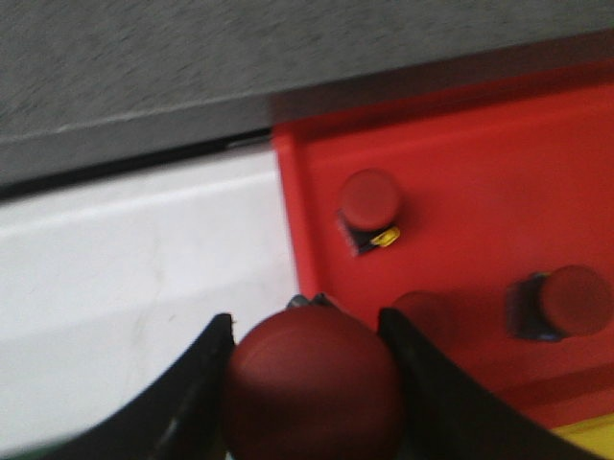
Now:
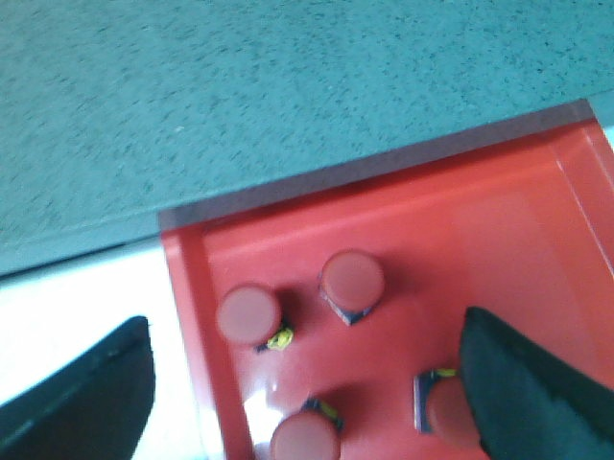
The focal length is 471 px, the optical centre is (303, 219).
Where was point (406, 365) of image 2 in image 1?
[504, 275]
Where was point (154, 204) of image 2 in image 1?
[296, 81]
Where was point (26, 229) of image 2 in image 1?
[175, 93]
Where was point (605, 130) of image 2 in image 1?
out of view
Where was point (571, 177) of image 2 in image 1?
out of view
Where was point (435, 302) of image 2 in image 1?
[537, 220]
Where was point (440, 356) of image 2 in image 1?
[540, 269]
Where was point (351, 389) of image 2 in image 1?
[449, 293]
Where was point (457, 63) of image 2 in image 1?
out of view
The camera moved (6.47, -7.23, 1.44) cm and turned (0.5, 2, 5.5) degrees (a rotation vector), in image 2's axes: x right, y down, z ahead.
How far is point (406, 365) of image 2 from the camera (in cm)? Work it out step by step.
Same point in image 1: (504, 275)
Lens distortion: small
Corrected for the turn = (504, 275) rotated by (-0.5, -2, -5.5) degrees = (490, 260)
Parallax in y = 260 - 365 = -105 px
Pixels from centre = 260 - 219 = 41 px
Depth = (focal length * move down - pixels from centre * move ahead) / parallax = (471 * (-7.23) - 41 * 1.44) / (-105) = (-3405.33 - 59.04) / (-105) = -3464.37 / (-105) = 33.0 cm
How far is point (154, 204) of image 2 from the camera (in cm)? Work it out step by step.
Same point in image 1: (296, 81)
Lens distortion: small
Corrected for the turn = (296, 81) rotated by (-0.5, -2, -5.5) degrees = (267, 87)
Parallax in y = 87 - 204 = -117 px
Pixels from centre = 87 - 219 = -132 px
Depth = (focal length * move down - pixels from centre * move ahead) / parallax = (471 * (-7.23) - (-132) * 1.44) / (-117) = (-3405.33 - (-190.08)) / (-117) = -3215.25 / (-117) = 27.5 cm
